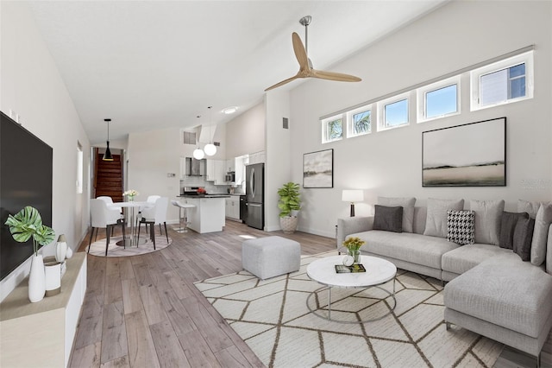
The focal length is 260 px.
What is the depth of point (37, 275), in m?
1.537
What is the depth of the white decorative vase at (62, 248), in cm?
214.1
